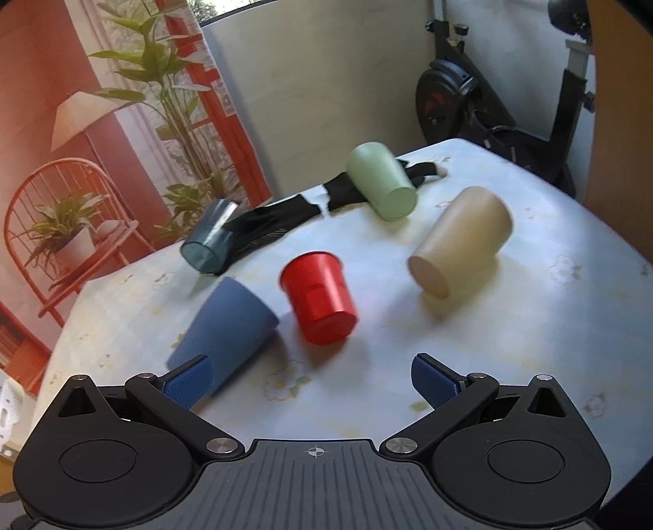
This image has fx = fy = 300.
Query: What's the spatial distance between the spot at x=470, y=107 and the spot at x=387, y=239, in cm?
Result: 85.5cm
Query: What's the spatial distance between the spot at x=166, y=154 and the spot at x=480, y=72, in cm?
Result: 105.2cm
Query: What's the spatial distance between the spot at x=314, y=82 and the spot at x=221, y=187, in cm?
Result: 62.7cm
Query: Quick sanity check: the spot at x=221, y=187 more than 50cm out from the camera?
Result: yes
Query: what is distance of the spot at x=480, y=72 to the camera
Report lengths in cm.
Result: 70.3cm
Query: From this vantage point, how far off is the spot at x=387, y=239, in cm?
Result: 35.0cm
